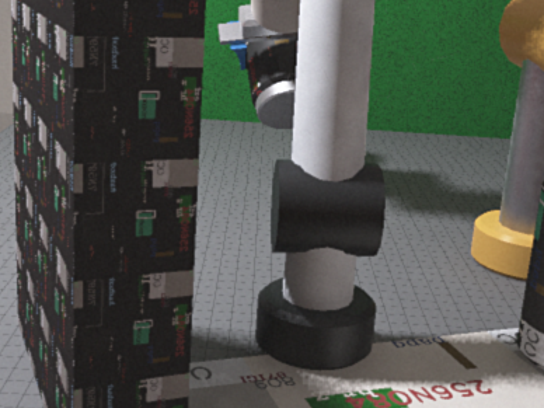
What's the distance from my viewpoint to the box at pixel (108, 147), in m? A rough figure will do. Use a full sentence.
From the lens, the box at pixel (108, 147) is about 0.34 m away.
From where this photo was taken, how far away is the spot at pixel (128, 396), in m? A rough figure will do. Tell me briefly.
The depth of the spot at pixel (128, 396) is 0.38 m.
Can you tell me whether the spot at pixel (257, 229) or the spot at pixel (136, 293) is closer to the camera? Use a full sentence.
In the comparison between the spot at pixel (257, 229) and the spot at pixel (136, 293), the closer to the camera is the spot at pixel (136, 293).
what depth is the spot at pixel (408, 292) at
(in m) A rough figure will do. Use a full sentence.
The distance between the lens and the spot at pixel (408, 292) is 0.64 m.
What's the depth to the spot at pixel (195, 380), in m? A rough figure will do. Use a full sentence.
The spot at pixel (195, 380) lies at roughly 0.49 m from the camera.
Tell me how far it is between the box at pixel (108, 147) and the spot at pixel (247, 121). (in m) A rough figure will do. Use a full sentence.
Measured point to point, the box at pixel (108, 147) and the spot at pixel (247, 121) are 0.88 m apart.
